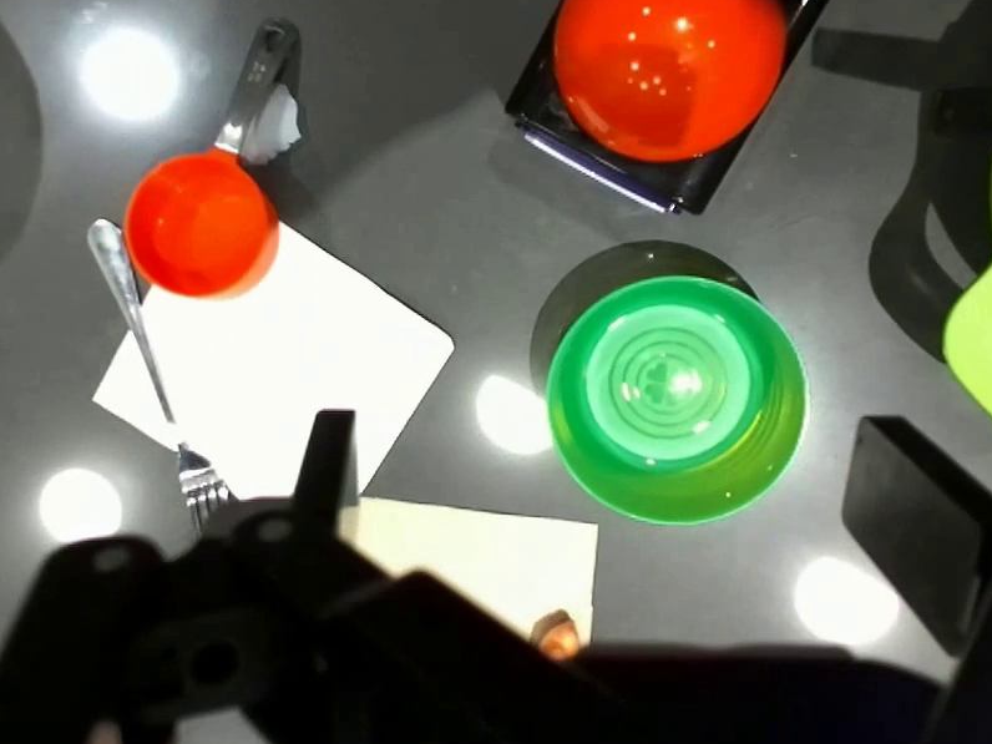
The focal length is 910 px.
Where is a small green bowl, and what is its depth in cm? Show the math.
Position in the image: (673, 394)
Edges: (550, 419), (804, 380)
Apparent size = √((804 - 550)² + (419 - 380)²) = 257 px
True size ≈ 12.1 cm
Distance from the camera = focal length · true size / apparent size = 910 · 12.1 / 257 = 42.8 cm
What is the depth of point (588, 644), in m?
0.510
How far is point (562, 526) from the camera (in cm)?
49.9
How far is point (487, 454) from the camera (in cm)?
49.9
